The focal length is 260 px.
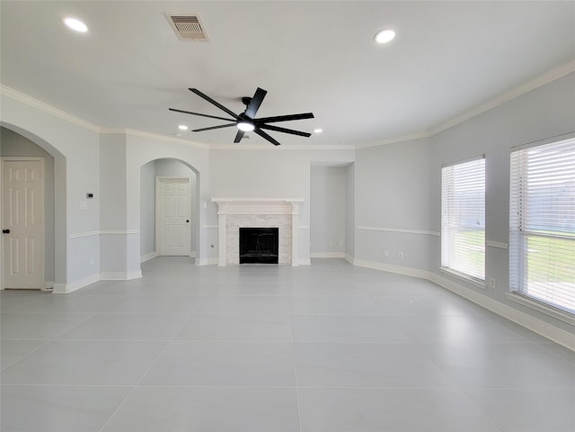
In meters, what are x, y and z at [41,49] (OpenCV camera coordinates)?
(-2.27, -1.53, 2.43)

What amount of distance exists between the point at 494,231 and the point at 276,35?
3.63 metres

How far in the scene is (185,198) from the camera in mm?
7430

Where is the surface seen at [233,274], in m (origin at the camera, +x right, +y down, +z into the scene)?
(-1.11, 1.20, 5.38)

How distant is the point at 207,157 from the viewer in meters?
6.24

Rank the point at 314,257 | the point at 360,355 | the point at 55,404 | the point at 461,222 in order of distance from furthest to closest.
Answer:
1. the point at 314,257
2. the point at 461,222
3. the point at 360,355
4. the point at 55,404

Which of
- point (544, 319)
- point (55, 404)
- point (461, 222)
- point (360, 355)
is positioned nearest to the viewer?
point (55, 404)

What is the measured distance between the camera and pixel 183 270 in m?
5.77

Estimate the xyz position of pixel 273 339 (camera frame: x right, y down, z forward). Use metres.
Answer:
(-0.14, 1.28, 2.72)

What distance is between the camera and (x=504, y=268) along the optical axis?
341 cm

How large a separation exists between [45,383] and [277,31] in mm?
3332

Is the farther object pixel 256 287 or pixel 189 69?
pixel 256 287

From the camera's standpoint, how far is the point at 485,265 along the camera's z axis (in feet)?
12.2

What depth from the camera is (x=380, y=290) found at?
14.5 feet

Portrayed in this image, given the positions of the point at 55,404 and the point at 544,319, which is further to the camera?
the point at 544,319

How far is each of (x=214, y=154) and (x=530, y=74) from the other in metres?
5.57

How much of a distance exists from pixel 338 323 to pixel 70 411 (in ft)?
8.08

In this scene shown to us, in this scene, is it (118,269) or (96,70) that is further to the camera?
(118,269)

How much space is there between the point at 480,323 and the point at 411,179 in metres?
3.00

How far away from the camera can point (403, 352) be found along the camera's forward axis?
8.22ft

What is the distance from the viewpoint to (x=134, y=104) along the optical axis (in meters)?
3.73

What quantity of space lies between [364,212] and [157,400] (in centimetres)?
524

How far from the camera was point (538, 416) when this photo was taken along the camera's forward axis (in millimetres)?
1736
